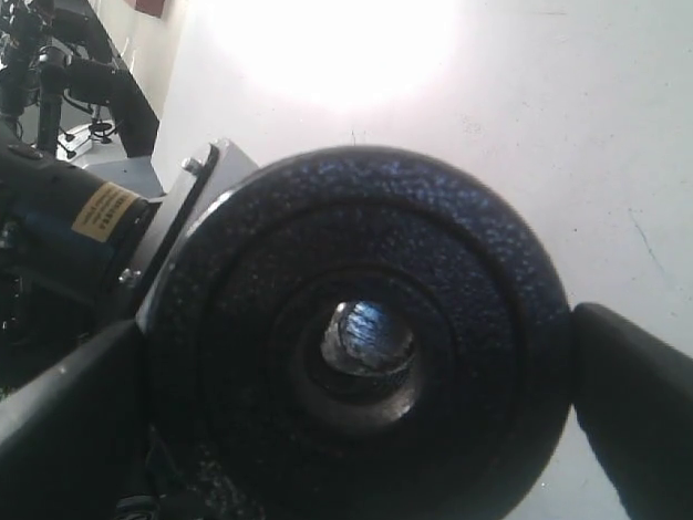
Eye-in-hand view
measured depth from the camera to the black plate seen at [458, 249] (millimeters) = 98
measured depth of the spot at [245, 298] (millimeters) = 98
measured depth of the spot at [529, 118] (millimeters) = 347
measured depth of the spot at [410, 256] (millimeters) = 98
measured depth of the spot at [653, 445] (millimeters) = 83
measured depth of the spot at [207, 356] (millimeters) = 98
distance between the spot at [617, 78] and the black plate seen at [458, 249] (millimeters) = 263
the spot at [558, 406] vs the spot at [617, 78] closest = spot at [558, 406]
